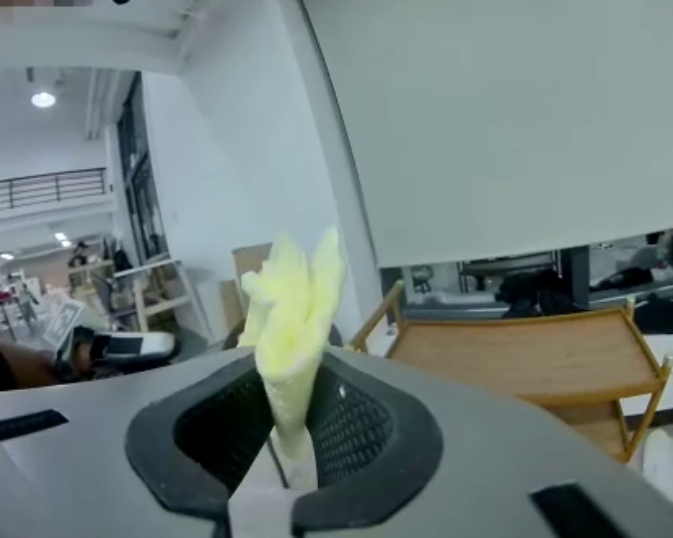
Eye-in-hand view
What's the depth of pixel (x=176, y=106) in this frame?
approximately 164.5cm
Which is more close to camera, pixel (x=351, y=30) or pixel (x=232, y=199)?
pixel (x=351, y=30)
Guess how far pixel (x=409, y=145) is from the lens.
approximately 100.7cm
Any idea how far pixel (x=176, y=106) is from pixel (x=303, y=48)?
approximately 151.7cm
